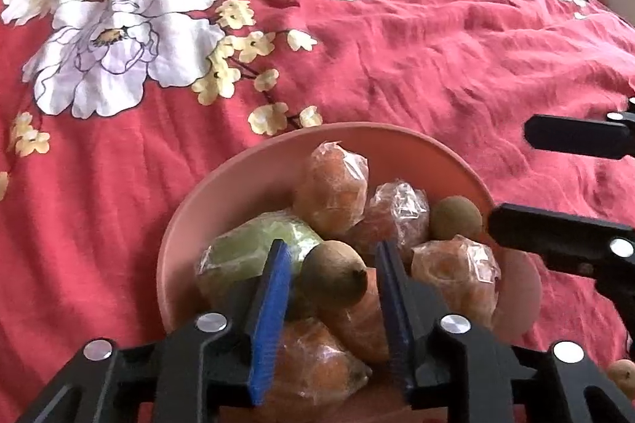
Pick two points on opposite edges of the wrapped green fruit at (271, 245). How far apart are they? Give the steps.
Physical size ≈ 4.8 cm
Edges: (197, 275), (312, 230)
Size in the image = sqrt((312 - 197)^2 + (275 - 230)^2) = 123 px
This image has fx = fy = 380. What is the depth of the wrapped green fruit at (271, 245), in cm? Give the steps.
Depth = focal length * physical size / size in the image = 380 * 4.8 / 123 = 14.8 cm
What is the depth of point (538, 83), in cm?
23.7
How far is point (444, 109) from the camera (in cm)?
22.6
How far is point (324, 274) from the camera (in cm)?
12.1
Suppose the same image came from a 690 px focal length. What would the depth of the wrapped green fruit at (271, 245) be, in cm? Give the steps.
Depth = focal length * physical size / size in the image = 690 * 4.8 / 123 = 26.9 cm
